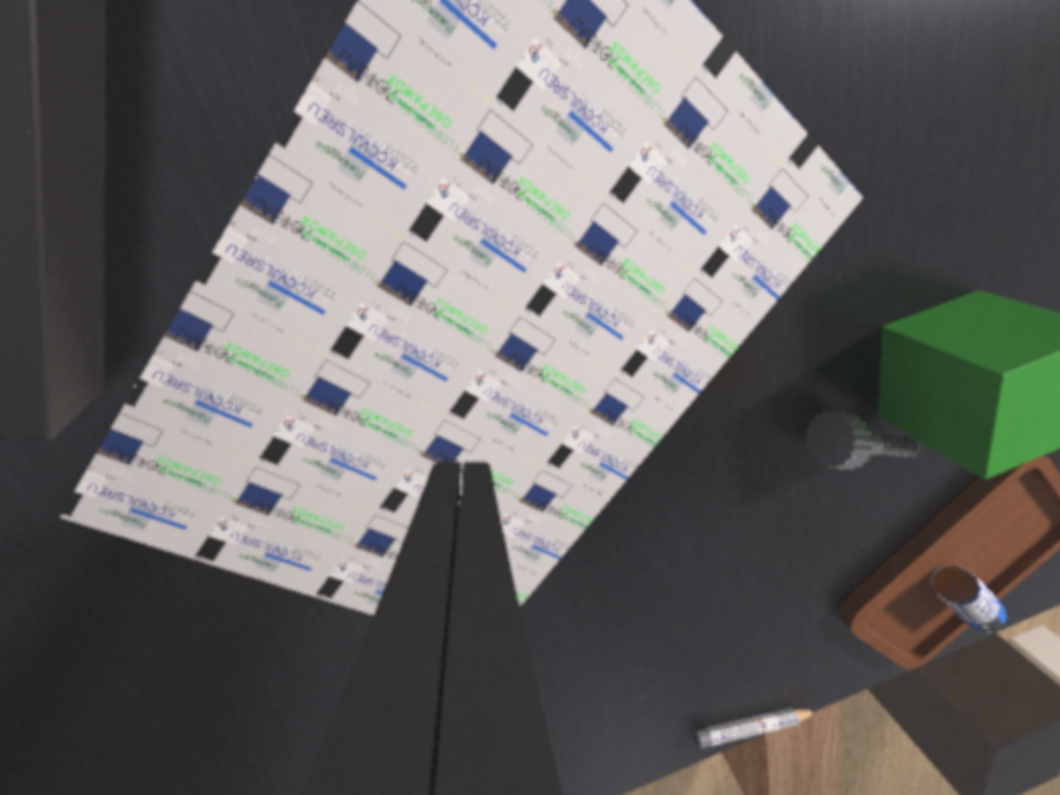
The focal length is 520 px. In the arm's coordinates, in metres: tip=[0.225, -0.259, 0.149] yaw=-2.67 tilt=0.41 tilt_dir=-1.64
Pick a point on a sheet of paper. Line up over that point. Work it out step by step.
Sheet of paper: at (471, 252)
Going straight down, the gripper lands at: (429, 330)
Offset right in the image ≈ 0.018 m
Offset up in the image ≈ 0.031 m
Image right, in the arm's axes = (cos(yaw), sin(yaw)) = (cos(-2.67), sin(-2.67)) = (-0.891, -0.454)
Image up, in the arm's axes = (-sin(yaw), cos(yaw)) = (0.454, -0.891)
Move = offset right × image right + offset up × image up = 0.018 × (-0.891, -0.454) + 0.031 × (0.454, -0.891) = (-0.002, -0.036) m
Target = tip + move = (0.225, -0.259) + (-0.002, -0.036) = (0.223, -0.295) m
Distance to move = √((-0.002)² + (-0.036)²) = 0.036 m
Lined up before the move (within 0.02 m)? 0.036 ≥ 0.02, so no
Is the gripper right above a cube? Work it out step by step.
Cube: at (992, 380)
Going straight down, the gripper lands at: (429, 330)
Offset right in the image ≈ 0.230 m
Offset up in the image ≈ -0.021 m
Image right, in the arm's axes = (cos(yaw), sin(yaw)) = (cos(-2.67), sin(-2.67)) = (-0.891, -0.454)
Image up, in the arm's axes = (-sin(yaw), cos(yaw)) = (0.454, -0.891)
Move = offset right × image right + offset up × image up = 0.230 × (-0.891, -0.454) + (-0.021) × (0.454, -0.891) = (-0.214, -0.086) m
Target = tip + move = (0.225, -0.259) + (-0.214, -0.086) = (0.011, -0.345) m
Distance to move = √((-0.214)² + (-0.086)²) = 0.231 m
Lined up (within 0.02 m)? 0.231 ≥ 0.02, so no
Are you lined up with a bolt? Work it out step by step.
Bolt: at (852, 441)
Going straight down, the gripper lands at: (429, 330)
Offset right in the image ≈ 0.201 m
Offset up in the image ≈ -0.066 m
Image right, in the arm's axes = (cos(yaw), sin(yaw)) = (cos(-2.67), sin(-2.67)) = (-0.891, -0.454)
Image up, in the arm's axes = (-sin(yaw), cos(yaw)) = (0.454, -0.891)
Move = offset right × image right + offset up × image up = 0.201 × (-0.891, -0.454) + (-0.066) × (0.454, -0.891) = (-0.209, -0.032) m
Target = tip + move = (0.225, -0.259) + (-0.209, -0.032) = (0.016, -0.291) m
Distance to move = √((-0.209)² + (-0.032)²) = 0.211 m
Lined up (within 0.02 m)? 0.211 ≥ 0.02, so no
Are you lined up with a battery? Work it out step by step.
Battery: at (967, 597)
Going straight down, the gripper lands at: (429, 330)
Offset right in the image ≈ 0.332 m
Offset up in the image ≈ -0.202 m
Image right, in the arm's axes = (cos(yaw), sin(yaw)) = (cos(-2.67), sin(-2.67)) = (-0.891, -0.454)
Image up, in the arm's axes = (-sin(yaw), cos(yaw)) = (0.454, -0.891)
Move = offset right × image right + offset up × image up = 0.332 × (-0.891, -0.454) + (-0.202) × (0.454, -0.891) = (-0.388, 0.029) m
Target = tip + move = (0.225, -0.259) + (-0.388, 0.029) = (-0.163, -0.230) m
Distance to move = √((-0.388)² + 0.029²) = 0.389 m
Lined up (within 0.02 m)? 0.389 ≥ 0.02, so no
